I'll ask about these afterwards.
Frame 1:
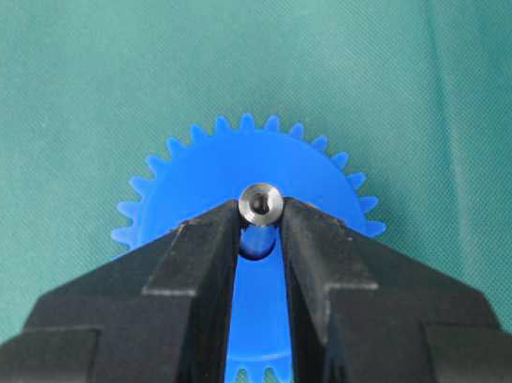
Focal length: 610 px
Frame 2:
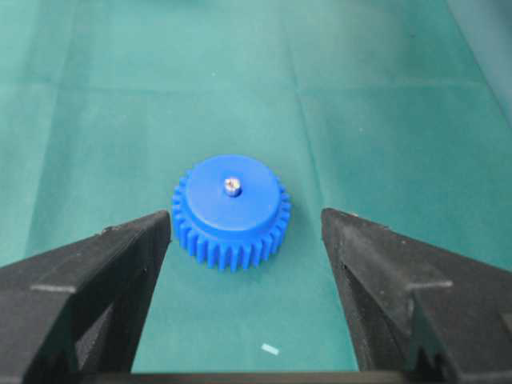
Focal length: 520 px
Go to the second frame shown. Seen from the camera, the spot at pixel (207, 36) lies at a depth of 570 mm.
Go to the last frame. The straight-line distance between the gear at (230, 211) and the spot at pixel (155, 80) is 202 mm.
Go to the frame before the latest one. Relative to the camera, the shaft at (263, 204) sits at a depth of 163 mm.
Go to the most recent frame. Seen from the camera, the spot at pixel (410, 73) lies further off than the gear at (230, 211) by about 180 mm.
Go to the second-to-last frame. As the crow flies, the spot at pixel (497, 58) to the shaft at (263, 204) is 144 mm.
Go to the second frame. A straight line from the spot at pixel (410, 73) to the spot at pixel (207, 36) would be 226 mm long.
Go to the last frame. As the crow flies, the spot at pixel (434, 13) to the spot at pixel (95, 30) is 407 mm.
